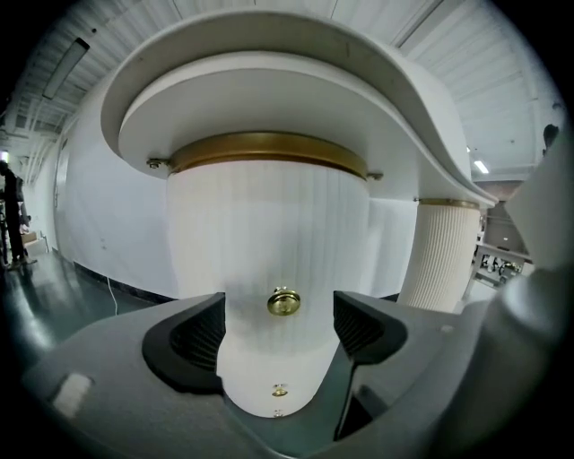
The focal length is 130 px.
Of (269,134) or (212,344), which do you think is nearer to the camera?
(212,344)

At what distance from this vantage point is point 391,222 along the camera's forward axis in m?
0.694

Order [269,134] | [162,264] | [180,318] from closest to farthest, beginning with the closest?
[180,318] → [269,134] → [162,264]

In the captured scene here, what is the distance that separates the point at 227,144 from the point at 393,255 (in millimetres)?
1008

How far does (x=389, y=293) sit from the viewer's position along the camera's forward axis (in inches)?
30.31

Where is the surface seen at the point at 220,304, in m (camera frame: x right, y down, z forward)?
(-0.041, 0.048, 0.074)

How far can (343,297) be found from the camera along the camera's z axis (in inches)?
3.04

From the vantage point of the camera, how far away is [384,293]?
766 mm

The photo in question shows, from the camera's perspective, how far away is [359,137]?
0.103m

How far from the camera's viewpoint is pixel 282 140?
103 mm

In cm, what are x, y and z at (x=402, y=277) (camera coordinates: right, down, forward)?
(84.3, 35.3, 75.9)

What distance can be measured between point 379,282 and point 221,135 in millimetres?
1041

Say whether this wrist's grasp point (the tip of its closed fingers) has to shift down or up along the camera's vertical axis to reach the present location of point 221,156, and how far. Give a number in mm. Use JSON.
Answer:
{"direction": "up", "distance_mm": 116}

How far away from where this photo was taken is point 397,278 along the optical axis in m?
0.756

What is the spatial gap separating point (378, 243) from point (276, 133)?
33.35 inches

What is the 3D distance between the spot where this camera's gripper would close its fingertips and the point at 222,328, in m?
0.063

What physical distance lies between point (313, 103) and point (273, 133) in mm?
45

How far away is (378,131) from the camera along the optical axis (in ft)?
0.283

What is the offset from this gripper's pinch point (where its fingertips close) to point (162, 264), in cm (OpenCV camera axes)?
(-75.0, 17.1, 53.6)

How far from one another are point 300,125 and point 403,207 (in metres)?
0.940

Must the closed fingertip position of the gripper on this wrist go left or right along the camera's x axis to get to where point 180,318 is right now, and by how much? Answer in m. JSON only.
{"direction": "left", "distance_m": 0.050}

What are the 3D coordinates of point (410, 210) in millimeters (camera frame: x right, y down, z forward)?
(819, -118, 692)

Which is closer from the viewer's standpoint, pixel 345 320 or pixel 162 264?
pixel 345 320

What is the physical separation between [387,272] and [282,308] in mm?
950

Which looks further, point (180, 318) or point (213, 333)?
point (213, 333)

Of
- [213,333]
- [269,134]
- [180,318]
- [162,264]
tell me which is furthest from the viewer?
[162,264]

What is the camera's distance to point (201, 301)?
0.065 meters
